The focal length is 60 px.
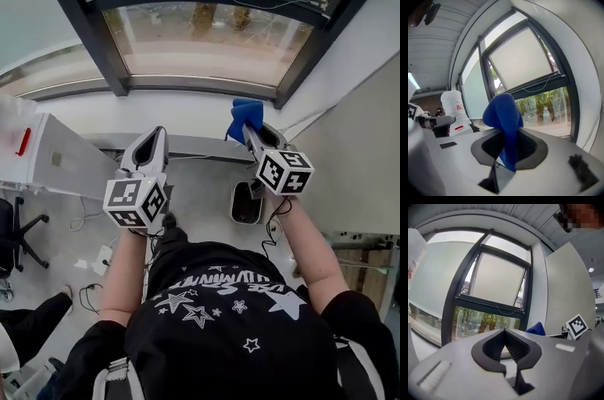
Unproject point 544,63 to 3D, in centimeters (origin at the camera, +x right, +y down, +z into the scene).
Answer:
(45.2, -42.0, 55.2)

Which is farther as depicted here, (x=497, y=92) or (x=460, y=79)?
(x=460, y=79)

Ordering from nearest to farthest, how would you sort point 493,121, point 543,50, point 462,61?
point 493,121
point 543,50
point 462,61

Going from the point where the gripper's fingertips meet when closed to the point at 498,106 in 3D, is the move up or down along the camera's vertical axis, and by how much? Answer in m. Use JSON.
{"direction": "up", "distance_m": 0.039}

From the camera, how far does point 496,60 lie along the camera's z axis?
2.869ft

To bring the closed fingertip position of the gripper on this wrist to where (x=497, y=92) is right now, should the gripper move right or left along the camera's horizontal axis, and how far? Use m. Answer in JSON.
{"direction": "left", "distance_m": 0.135}

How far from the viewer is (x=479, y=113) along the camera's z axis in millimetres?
1357

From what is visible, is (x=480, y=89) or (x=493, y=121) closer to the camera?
(x=493, y=121)

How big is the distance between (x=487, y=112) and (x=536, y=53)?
0.834 meters

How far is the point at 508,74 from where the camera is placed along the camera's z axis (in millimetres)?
856

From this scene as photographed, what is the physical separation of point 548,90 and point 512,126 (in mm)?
480

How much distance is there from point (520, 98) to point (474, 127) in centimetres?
159.4

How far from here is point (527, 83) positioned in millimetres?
498

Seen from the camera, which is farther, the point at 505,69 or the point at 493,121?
the point at 505,69

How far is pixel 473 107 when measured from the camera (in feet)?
4.992

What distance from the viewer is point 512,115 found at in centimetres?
9.3

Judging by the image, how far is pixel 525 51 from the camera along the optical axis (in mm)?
609

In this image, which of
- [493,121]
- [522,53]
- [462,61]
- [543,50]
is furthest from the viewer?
[462,61]

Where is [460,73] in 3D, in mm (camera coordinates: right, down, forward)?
(-1849, -979, 1921)

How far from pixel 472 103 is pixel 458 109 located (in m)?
1.044

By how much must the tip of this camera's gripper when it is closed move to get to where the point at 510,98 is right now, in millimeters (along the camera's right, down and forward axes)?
(6, -53, 1)

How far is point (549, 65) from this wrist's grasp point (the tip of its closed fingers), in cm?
79.2

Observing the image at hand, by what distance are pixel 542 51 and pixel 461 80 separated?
8.609 ft

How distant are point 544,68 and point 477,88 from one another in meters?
1.268

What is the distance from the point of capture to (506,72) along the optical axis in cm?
85.5

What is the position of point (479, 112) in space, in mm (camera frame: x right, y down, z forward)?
(-663, 353, 1362)

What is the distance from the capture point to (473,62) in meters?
1.263
